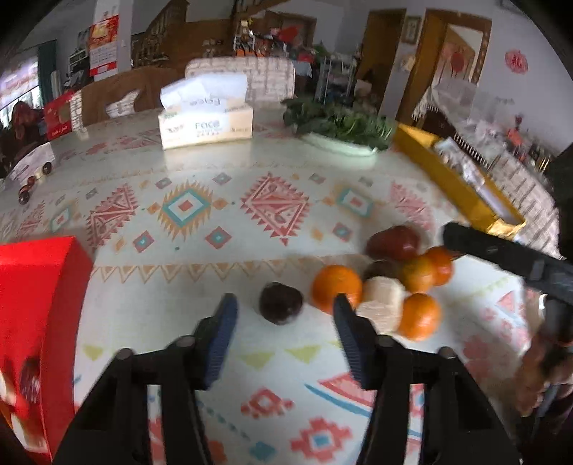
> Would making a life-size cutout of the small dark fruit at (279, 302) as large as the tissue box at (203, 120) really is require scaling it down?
No
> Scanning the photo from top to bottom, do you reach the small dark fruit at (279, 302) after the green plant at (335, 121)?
Yes
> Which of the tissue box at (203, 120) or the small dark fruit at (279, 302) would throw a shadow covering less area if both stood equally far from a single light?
The small dark fruit
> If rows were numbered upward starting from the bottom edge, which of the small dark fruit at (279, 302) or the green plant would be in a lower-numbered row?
The small dark fruit
